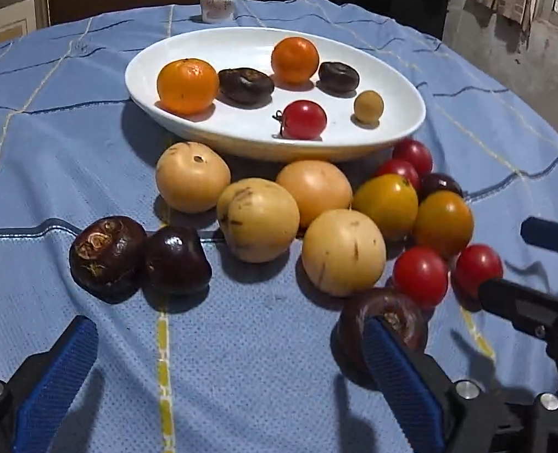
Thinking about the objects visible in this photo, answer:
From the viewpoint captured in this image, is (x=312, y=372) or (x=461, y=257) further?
(x=461, y=257)

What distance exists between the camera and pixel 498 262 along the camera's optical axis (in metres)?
0.159

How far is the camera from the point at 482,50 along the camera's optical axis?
1.328 m

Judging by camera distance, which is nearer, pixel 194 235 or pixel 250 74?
pixel 194 235

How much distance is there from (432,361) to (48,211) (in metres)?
0.203

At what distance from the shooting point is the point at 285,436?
11.3cm

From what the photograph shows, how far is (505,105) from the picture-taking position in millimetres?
381

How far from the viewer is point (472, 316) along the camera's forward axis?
0.524ft

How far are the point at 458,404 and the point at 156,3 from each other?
4.717 feet

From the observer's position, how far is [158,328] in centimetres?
13.8

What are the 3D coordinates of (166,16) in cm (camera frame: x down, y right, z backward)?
(-38.4, -19.0, -50.5)

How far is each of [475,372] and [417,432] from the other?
0.096 m

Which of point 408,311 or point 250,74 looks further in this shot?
point 250,74

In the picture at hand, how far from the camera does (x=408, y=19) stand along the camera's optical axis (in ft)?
4.469

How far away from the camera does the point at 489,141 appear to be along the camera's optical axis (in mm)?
305

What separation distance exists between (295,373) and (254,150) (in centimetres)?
12.0

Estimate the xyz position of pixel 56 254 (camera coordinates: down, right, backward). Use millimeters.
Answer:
(15, -116, -150)
